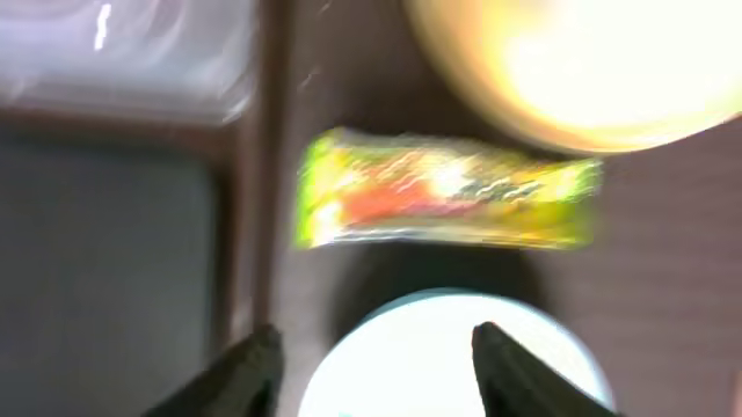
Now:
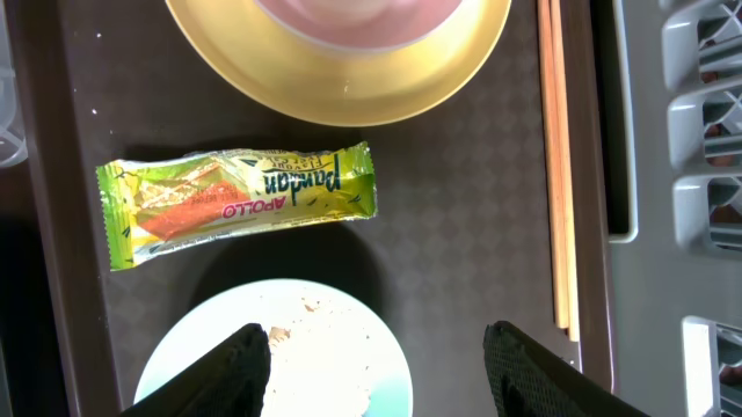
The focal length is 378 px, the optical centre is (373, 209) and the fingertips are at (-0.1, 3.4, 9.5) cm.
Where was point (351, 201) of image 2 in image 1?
[557, 225]
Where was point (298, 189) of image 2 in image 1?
[496, 200]
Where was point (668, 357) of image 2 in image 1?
out of view
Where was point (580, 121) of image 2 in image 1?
out of view
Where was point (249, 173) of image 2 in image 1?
[449, 173]
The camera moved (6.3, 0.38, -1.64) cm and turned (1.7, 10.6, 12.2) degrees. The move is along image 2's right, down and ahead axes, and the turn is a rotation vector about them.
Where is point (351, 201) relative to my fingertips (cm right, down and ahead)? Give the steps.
Same point in image 1: (557, 225)
Lens distortion: small
Without the rotation = (557, 225) rotated by (-1.7, -10.6, -12.2) degrees = (478, 205)
Disparity in x = 478 − 351 = 127 px
Pixels from centre = 478 − 373 = 105 px
Depth = (focal length × move right − pixels from centre × move ahead) / disparity = (378 × 6.3 − 105 × (-1.64)) / 127 = (2381.4 − (-172.2)) / 127 = 2553.6 / 127 = 20.1 cm
Right of the camera = (x − centre x) × depth / focal length = (351 − 373) × 20.1 / 378 = -1.2 cm
Down from the camera = (y − centre y) × depth / focal length = (201 − 209) × 20.1 / 378 = -0.4 cm
From the fingertips = (right, down, depth) − fingertips = (-1.2, -0.4, 20.1) − (-0.1, 3.4, 9.5) = (-1.1, -3.8, 10.6) cm
Between the fingers? no
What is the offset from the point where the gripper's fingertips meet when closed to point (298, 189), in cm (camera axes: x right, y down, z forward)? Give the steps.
Same point in image 1: (496, 200)
Lens distortion: small
Without the rotation = (496, 200) rotated by (-1.7, -10.6, -12.2) degrees = (419, 194)
Disparity in x = 419 − 298 = 121 px
Pixels from centre = 419 − 373 = 46 px
Depth = (focal length × move right − pixels from centre × move ahead) / disparity = (378 × 6.3 − 46 × (-1.64)) / 121 = (2381.4 − (-75.44)) / 121 = 2456.84 / 121 = 20.3 cm
Right of the camera = (x − centre x) × depth / focal length = (298 − 373) × 20.3 / 378 = -4.0 cm
Down from the camera = (y − centre y) × depth / focal length = (189 − 209) × 20.3 / 378 = -1.1 cm
From the fingertips = (right, down, depth) − fingertips = (-4.0, -1.1, 20.3) − (-0.1, 3.4, 9.5) = (-3.9, -4.5, 10.8) cm
Between the fingers? no
